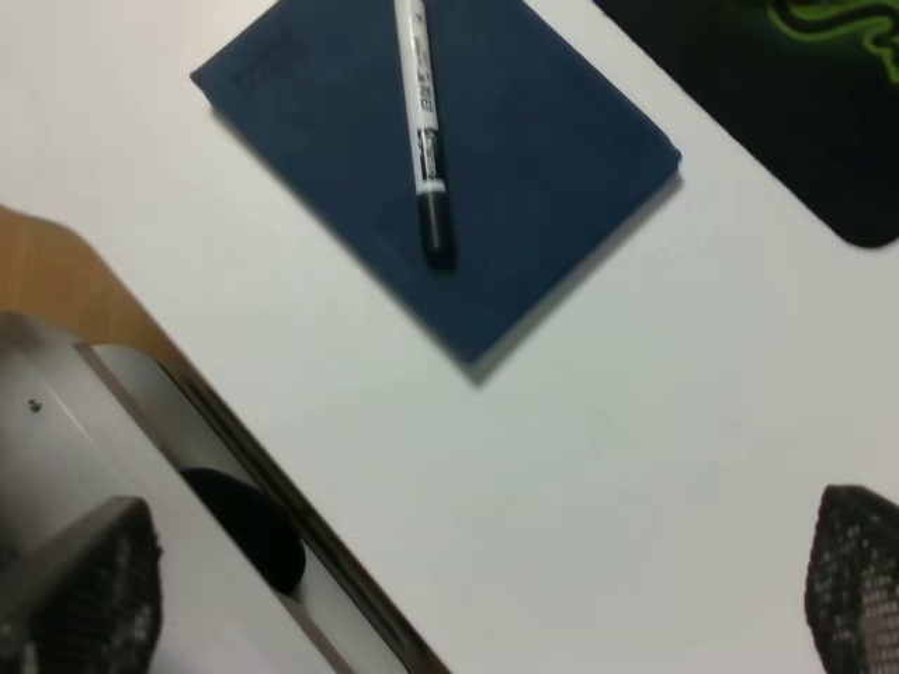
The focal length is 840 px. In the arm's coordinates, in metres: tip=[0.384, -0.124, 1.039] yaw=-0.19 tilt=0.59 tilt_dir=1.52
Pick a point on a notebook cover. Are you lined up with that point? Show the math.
Notebook cover: pixel (554, 157)
Going straight down, the gripper lands at: (513, 520)
Gap right in the picture ~ 0.026 m
Gap up in the picture ~ 0.183 m
Picture right, in the arm's axes = (cos(yaw), sin(yaw)) = (cos(-0.19), sin(-0.19)) = (0.982, -0.189)
Picture up, in the arm's axes = (-sin(yaw), cos(yaw)) = (0.189, 0.982)
Move = gap right * picture right + gap up * picture up = 0.026 * (0.982, -0.189) + 0.183 * (0.189, 0.982) = (0.060, 0.175) m
Target = tip + move = (0.384, -0.124) + (0.060, 0.175) = (0.444, 0.051) m
Distance to move = sqrt(0.060**2 + 0.175**2) = 0.185 m
Lined up (within 0.02 m)? 0.185 >= 0.02, so no
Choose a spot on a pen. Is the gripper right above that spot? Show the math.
Pen: pixel (438, 242)
Going straight down, the gripper lands at: (513, 520)
Gap right in the picture ~ -0.033 m
Gap up in the picture ~ 0.136 m
Picture right, in the arm's axes = (cos(yaw), sin(yaw)) = (cos(-0.19), sin(-0.19)) = (0.982, -0.189)
Picture up, in the arm's axes = (-sin(yaw), cos(yaw)) = (0.189, 0.982)
Move = gap right * picture right + gap up * picture up = -0.033 * (0.982, -0.189) + 0.136 * (0.189, 0.982) = (-0.007, 0.140) m
Target = tip + move = (0.384, -0.124) + (-0.007, 0.140) = (0.377, 0.016) m
Distance to move = sqrt((-0.007)**2 + 0.140**2) = 0.140 m
Lined up (within 0.02 m)? 0.140 >= 0.02, so no
